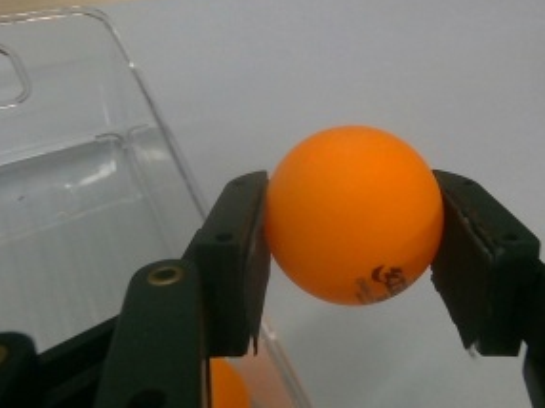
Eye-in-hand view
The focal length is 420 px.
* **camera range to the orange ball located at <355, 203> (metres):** 0.07
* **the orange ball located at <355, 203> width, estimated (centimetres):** 3
